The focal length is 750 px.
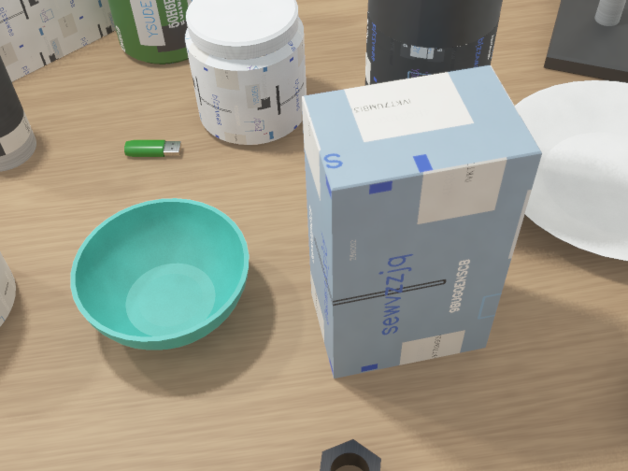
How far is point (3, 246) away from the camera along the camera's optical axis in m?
0.527

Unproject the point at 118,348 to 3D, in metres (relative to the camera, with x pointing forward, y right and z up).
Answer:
(0.472, -0.123, -0.071)

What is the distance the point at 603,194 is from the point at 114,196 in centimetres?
35.3

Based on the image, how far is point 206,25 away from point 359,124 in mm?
219

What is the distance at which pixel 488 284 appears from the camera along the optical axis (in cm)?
41.0

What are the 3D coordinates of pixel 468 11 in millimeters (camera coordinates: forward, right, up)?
(398, 81, 118)

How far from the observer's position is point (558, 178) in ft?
1.798

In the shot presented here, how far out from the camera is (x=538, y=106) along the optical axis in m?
0.576

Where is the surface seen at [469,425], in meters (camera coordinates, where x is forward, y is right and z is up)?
(0.434, 0.089, -0.109)

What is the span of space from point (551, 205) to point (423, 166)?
23.1cm

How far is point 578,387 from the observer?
44.7cm

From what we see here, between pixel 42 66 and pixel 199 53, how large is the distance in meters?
0.199

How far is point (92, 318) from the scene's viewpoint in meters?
0.437

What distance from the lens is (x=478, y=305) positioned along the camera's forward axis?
424mm

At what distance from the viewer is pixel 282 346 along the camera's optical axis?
0.470 m

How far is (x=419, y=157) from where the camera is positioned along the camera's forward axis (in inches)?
13.18
